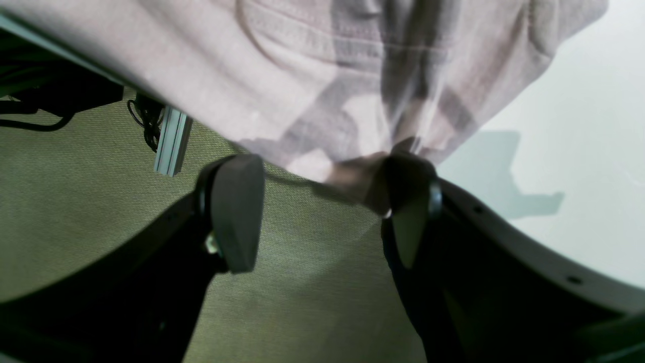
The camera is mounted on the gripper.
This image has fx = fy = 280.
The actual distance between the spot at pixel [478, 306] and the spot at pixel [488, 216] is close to two centimetres.
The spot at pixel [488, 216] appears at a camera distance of seven centimetres.
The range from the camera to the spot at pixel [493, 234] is six centimetres.
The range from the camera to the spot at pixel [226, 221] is eight centimetres.
